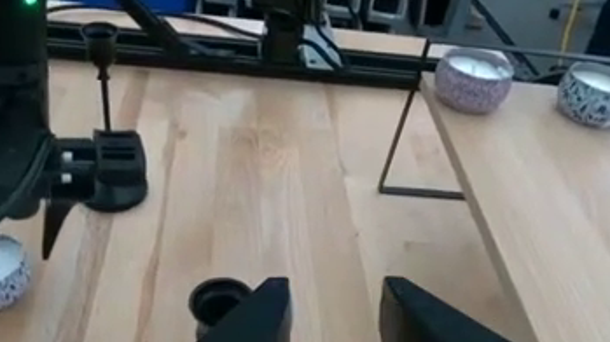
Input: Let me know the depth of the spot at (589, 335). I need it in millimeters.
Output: 313 millimeters.
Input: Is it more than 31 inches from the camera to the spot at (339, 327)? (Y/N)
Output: N.
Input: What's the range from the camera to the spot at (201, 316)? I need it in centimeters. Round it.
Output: 26 centimeters.
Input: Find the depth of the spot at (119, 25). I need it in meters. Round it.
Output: 0.83 meters.
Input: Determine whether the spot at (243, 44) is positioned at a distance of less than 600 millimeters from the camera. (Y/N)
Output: N.
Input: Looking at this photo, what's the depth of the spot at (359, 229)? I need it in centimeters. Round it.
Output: 57 centimeters.
